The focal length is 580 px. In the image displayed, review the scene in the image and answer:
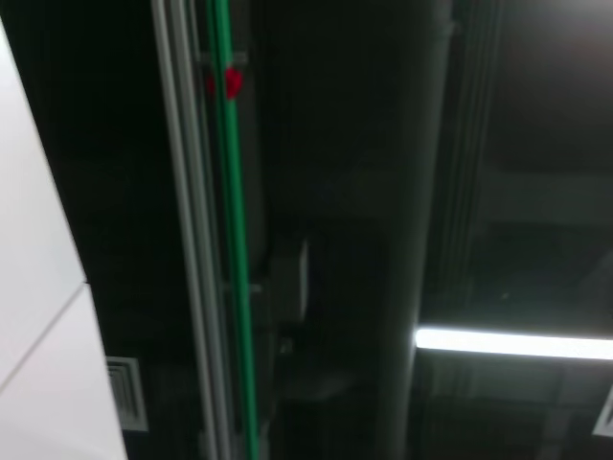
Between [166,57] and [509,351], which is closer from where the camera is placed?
[166,57]

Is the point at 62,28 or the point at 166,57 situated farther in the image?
the point at 62,28

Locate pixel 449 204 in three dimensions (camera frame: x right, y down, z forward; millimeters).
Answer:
(692, -134, 2707)

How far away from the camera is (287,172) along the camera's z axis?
273.6cm

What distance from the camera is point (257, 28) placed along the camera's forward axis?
2.494 metres

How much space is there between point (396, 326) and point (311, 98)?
111.1cm

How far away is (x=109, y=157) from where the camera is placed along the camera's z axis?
9.137 ft

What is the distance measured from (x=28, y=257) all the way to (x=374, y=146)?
2.071 m

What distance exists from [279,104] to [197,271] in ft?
2.749

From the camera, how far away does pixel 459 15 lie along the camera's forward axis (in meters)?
2.374

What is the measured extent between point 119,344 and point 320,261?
1141mm

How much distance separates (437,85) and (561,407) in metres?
1.914

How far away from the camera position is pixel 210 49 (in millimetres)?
2047

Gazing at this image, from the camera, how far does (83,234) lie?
2971 mm

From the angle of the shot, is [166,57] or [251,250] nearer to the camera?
[166,57]

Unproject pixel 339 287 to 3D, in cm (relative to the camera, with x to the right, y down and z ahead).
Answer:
(20.1, 27.3, 297.1)

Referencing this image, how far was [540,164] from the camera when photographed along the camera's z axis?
2590mm

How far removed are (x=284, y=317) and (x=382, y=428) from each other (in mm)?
818

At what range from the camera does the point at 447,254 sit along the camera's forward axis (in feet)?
9.233

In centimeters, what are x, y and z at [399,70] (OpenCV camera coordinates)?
(42.1, -69.0, 247.9)

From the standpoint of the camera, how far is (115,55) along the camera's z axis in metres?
2.587
